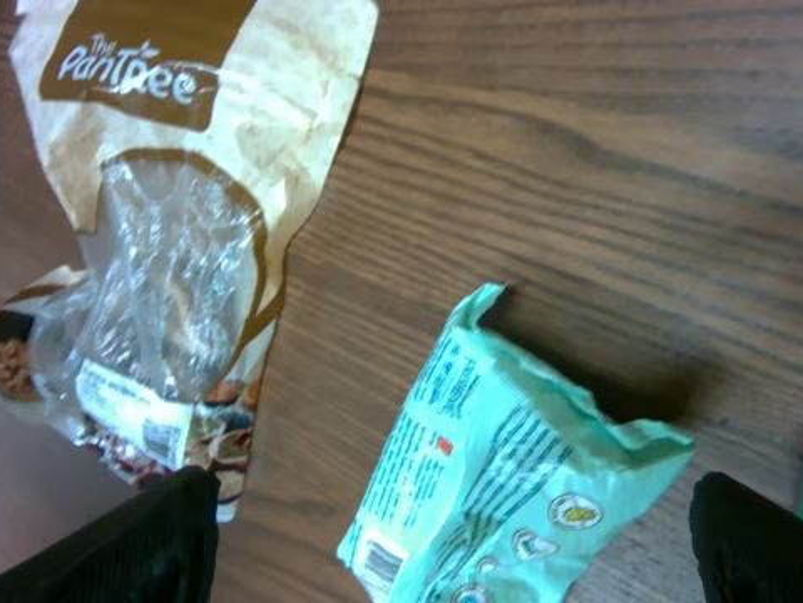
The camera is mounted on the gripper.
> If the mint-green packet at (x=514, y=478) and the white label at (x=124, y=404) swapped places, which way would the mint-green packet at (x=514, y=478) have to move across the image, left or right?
Left
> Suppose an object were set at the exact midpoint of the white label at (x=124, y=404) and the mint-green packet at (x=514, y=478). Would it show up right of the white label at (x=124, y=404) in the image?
Yes
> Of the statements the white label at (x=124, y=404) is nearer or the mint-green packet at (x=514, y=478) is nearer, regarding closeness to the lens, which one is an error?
The white label is nearer
